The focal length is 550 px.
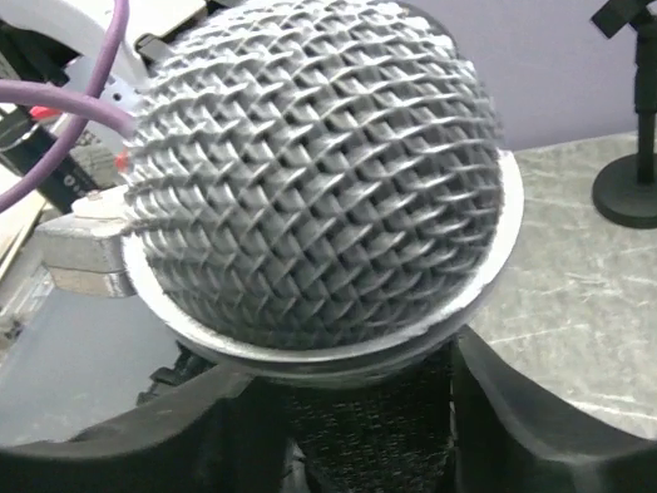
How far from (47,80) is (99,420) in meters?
0.39

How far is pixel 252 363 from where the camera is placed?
8.6cm

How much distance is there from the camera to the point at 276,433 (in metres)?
0.12

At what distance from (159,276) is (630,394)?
1.486 ft

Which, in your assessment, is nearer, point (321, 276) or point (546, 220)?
point (321, 276)

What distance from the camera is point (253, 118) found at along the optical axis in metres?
0.08

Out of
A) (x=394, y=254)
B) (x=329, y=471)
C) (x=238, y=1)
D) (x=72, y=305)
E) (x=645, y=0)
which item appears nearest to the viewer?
(x=394, y=254)

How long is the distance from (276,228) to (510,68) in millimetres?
668

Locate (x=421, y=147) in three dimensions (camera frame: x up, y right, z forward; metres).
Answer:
(0.014, 0.013, 0.077)

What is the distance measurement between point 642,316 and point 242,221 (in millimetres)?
498

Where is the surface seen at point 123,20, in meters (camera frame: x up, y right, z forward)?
(0.117, -0.105, 0.299)

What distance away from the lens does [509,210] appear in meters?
0.09

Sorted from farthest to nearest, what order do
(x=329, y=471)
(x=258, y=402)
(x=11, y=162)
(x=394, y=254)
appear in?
(x=11, y=162), (x=329, y=471), (x=258, y=402), (x=394, y=254)

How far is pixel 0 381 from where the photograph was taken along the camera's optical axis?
78.3cm

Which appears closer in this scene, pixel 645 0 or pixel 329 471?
pixel 329 471

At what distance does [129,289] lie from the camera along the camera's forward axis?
18.3cm

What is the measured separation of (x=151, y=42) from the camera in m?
0.29

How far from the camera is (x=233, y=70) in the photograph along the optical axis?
0.261 feet

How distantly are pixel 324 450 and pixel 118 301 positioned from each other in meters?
0.74

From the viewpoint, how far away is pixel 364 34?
8.2cm

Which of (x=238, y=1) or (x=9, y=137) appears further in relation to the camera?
(x=9, y=137)

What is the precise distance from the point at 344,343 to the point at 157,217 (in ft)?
0.11

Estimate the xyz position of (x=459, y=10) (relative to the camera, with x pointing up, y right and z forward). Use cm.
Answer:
(27.4, 15.3, 62.7)
